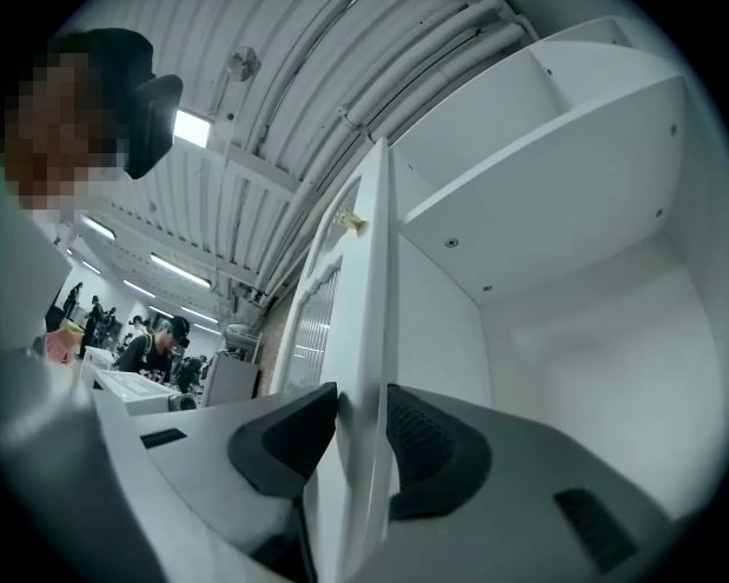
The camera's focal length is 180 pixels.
Question: What's the z-distance of the small beige latch at (351, 222) from the camera?
Answer: around 6.1 in

Question: From this vantage point, how far off is the surface at (283, 187)?
Answer: around 49.0 in

Question: How far is the small beige latch at (351, 222) located from the surface at (523, 304)?
Answer: around 12.1 in

Question: Estimate how far from the lens the surface at (502, 368) is.
Answer: around 9.3 in

Question: Find the distance between the surface at (300, 144) and the surface at (242, 383).
Answer: around 97.6 in

Question: dist the surface at (502, 368) to the surface at (503, 205)?
Answer: around 9.8 in

Question: I'd like to know the distance between the surface at (283, 187) and the surface at (428, 184).
Answer: around 51.3 in

